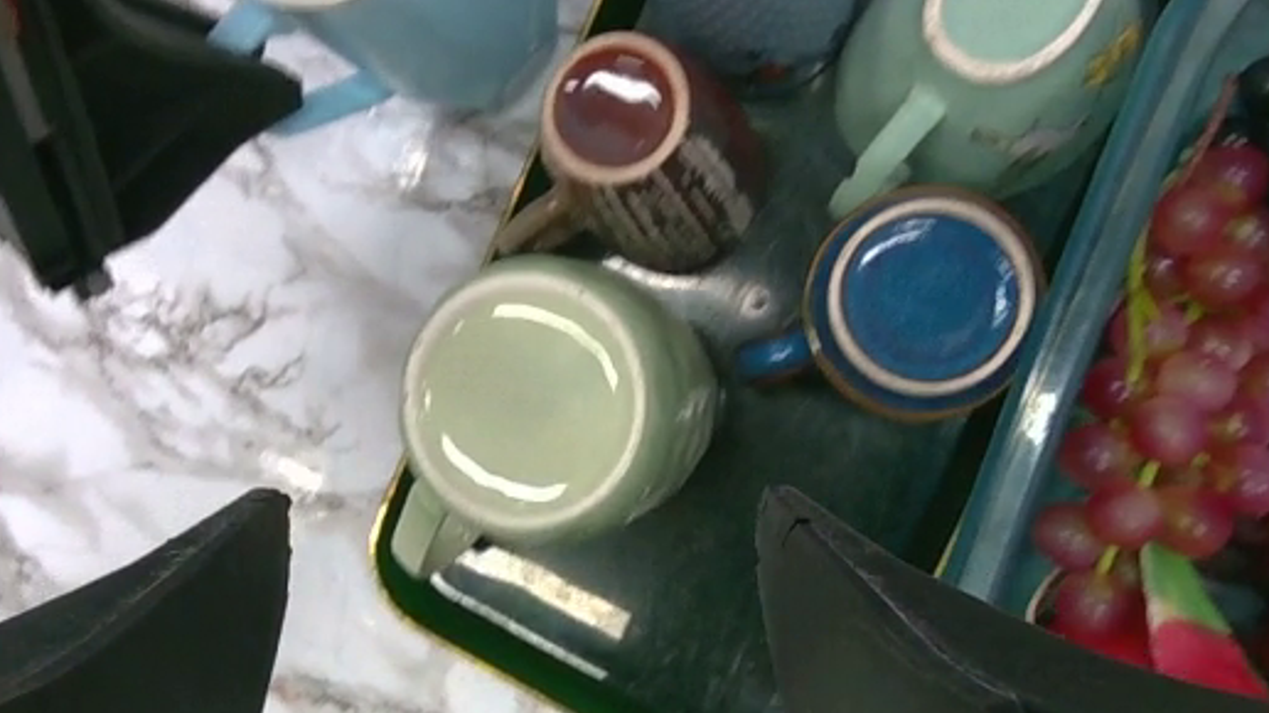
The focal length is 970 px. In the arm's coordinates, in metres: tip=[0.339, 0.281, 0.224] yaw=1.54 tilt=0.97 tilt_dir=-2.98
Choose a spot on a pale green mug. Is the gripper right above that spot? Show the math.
Pale green mug: at (561, 401)
Spot straight below the gripper: (661, 483)
Error right in the picture ≈ -0.025 m
Error up in the picture ≈ 0.022 m
Picture right, in the arm's axes = (cos(yaw), sin(yaw)) = (cos(1.54), sin(1.54)) = (0.031, 1.000)
Picture up, in the arm's axes = (-sin(yaw), cos(yaw)) = (-1.000, 0.031)
Move = error right × picture right + error up × picture up = -0.025 × (0.031, 1.000) + 0.022 × (-1.000, 0.031) = (-0.023, -0.024) m
Goal = tip + move = (0.339, 0.281) + (-0.023, -0.024) = (0.316, 0.257) m
Distance to move = √((-0.023)² + (-0.024)²) = 0.033 m
Lined up (within 0.02 m)? 0.033 ≥ 0.02, so no
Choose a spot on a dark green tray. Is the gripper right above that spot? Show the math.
Dark green tray: at (633, 625)
Spot straight below the gripper: (661, 483)
Error right in the picture ≈ -0.024 m
Error up in the picture ≈ -0.054 m
Picture right, in the arm's axes = (cos(yaw), sin(yaw)) = (cos(1.54), sin(1.54)) = (0.031, 1.000)
Picture up, in the arm's axes = (-sin(yaw), cos(yaw)) = (-1.000, 0.031)
Move = error right × picture right + error up × picture up = -0.024 × (0.031, 1.000) + (-0.054) × (-1.000, 0.031) = (0.053, -0.026) m
Goal = tip + move = (0.339, 0.281) + (0.053, -0.026) = (0.392, 0.255) m
Distance to move = √(0.053² + (-0.026)²) = 0.059 m
Lined up (within 0.02 m)? 0.059 ≥ 0.02, so no
